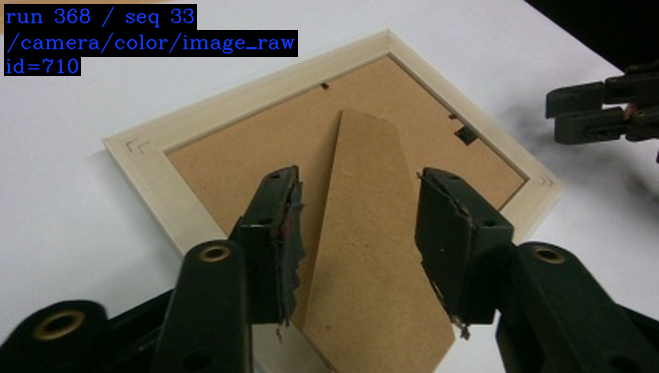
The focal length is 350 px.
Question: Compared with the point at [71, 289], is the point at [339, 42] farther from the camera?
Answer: Yep.

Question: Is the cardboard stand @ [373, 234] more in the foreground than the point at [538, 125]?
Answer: Yep.

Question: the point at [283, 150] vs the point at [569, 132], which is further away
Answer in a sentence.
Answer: The point at [569, 132], it's more distant.

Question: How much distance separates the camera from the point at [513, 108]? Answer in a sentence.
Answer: The point at [513, 108] sits about 13.3in away.

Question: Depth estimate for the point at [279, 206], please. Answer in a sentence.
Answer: I'd say 3.3in.

